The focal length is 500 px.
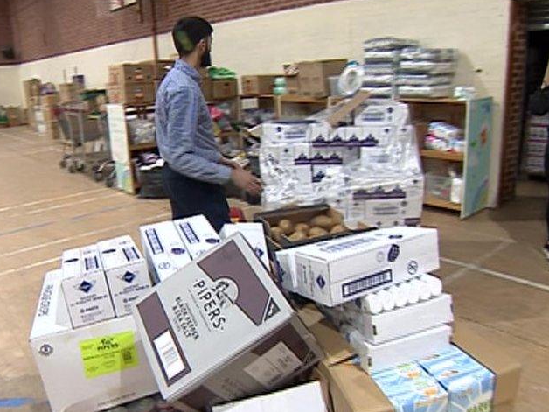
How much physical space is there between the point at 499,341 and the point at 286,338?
1.66 m

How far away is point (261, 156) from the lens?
288 cm

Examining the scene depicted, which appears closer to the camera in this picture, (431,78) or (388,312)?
(388,312)

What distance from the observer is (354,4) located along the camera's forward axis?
18.8ft

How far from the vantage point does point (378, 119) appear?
9.48 feet

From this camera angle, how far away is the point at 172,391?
1352 mm

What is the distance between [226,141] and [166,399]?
5.52 metres

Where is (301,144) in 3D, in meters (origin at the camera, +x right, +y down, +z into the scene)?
(0.15, -0.34, 2.81)

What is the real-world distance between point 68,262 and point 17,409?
989 millimetres

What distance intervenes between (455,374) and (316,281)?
508 mm

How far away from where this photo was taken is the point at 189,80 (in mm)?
2194

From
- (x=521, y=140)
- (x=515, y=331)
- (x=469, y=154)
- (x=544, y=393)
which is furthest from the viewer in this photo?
(x=521, y=140)

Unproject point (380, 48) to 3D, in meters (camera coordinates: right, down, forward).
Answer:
(1.05, -1.56, 5.02)

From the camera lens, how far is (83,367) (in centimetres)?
150

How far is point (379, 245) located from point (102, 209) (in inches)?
174

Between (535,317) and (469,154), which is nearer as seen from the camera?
(535,317)

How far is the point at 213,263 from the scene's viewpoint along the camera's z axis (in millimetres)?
1458

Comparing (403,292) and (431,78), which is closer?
(403,292)

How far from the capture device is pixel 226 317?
1383 millimetres

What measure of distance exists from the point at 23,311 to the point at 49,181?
171 inches

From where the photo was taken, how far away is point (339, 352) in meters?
1.64

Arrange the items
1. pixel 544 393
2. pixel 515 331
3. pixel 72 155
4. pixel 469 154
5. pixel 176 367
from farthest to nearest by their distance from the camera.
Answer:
pixel 72 155 > pixel 469 154 > pixel 515 331 > pixel 544 393 > pixel 176 367

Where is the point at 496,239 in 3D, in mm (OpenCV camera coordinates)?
(1755, 263, 4048)
